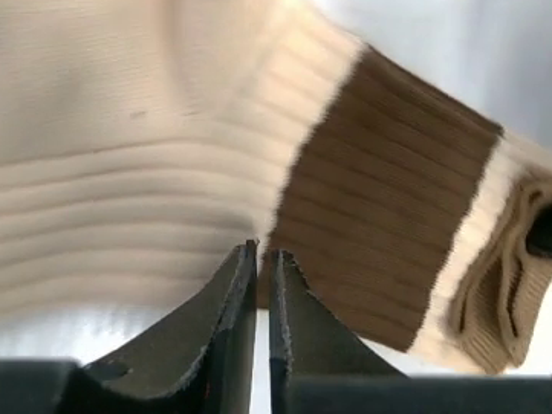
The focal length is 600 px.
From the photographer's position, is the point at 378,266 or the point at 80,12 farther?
the point at 378,266

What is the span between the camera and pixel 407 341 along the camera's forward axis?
20.3 centimetres

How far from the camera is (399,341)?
201 millimetres

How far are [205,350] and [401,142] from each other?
11.8cm

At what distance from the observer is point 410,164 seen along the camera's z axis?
18.8 centimetres

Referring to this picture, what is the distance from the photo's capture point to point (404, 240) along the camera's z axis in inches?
7.63

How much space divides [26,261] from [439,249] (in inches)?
5.04

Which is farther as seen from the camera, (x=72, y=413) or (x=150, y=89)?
(x=150, y=89)

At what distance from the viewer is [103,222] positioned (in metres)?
0.151

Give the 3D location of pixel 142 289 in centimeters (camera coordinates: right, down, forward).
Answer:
(-3.5, 2.2, 16.0)

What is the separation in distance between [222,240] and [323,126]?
43 millimetres

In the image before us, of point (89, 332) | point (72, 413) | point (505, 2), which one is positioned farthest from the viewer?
point (505, 2)

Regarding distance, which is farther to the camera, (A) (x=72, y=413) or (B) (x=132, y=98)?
(B) (x=132, y=98)

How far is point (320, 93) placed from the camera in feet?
0.552

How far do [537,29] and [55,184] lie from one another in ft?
0.533

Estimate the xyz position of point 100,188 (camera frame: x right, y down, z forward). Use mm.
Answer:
(-43, -5, 148)

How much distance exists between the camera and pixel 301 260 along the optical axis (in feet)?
0.583

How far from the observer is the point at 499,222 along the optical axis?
0.686 ft

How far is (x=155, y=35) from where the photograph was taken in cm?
14.4

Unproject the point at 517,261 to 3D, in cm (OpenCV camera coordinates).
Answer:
(8.4, 1.9, 20.8)

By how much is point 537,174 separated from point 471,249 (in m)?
0.037

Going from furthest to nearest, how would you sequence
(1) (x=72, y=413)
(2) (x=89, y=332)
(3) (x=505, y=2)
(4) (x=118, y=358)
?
(3) (x=505, y=2) > (2) (x=89, y=332) > (4) (x=118, y=358) > (1) (x=72, y=413)

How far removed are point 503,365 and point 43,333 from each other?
0.151 m
